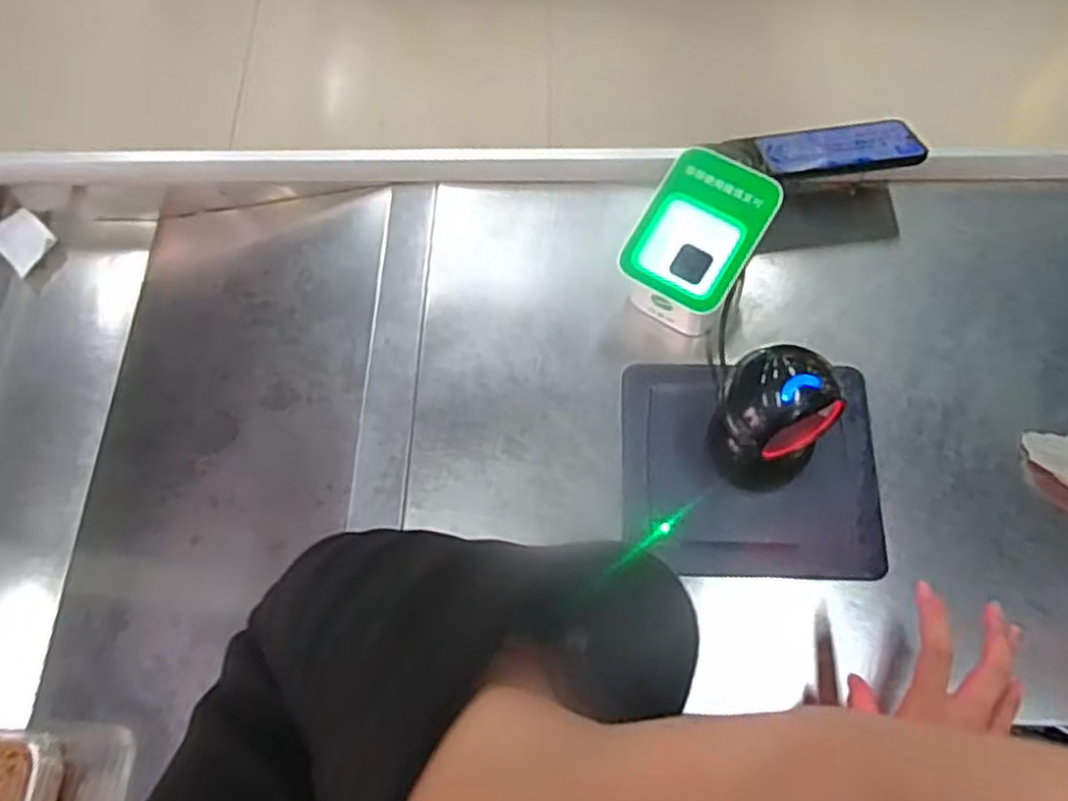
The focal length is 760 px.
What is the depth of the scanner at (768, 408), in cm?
64.3
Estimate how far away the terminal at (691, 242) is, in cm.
73.1
